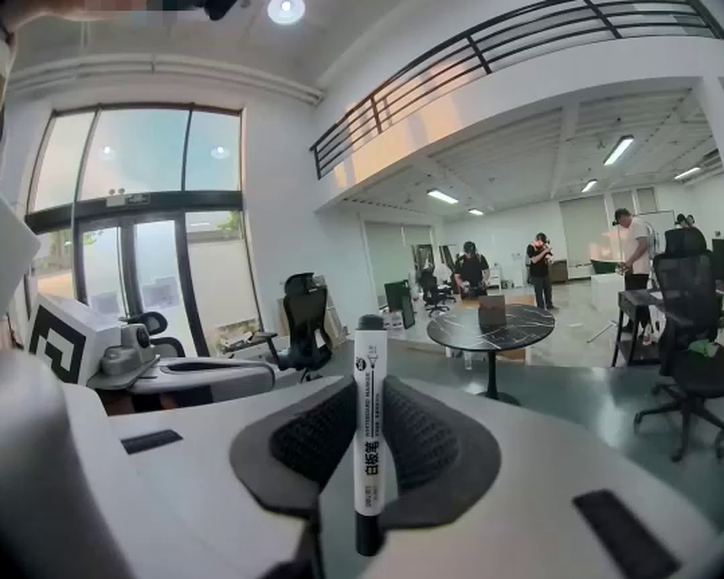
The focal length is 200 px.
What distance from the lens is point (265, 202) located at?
301.5 centimetres

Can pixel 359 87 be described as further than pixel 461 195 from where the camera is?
No

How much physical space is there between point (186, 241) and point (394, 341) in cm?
371.4

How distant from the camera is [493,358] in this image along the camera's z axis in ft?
4.063

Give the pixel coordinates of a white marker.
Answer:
[371, 442]

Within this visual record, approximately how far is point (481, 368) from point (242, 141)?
4.925m

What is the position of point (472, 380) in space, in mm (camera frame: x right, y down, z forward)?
(1147, 979, 1897)

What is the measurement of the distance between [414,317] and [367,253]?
193.5 centimetres

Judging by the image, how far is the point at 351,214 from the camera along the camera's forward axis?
4.186 m

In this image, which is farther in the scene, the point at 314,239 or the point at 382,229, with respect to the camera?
the point at 382,229

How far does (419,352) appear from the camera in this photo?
2872 mm

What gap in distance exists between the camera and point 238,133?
2.757 metres

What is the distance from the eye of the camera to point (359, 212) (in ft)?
14.249

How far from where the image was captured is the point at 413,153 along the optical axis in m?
2.015

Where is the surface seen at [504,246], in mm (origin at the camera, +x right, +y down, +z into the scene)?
(4340, -1259, 5309)

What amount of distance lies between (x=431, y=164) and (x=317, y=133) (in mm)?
2430

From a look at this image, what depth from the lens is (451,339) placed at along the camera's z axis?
1125 mm

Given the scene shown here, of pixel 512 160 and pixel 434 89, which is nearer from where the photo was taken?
pixel 434 89
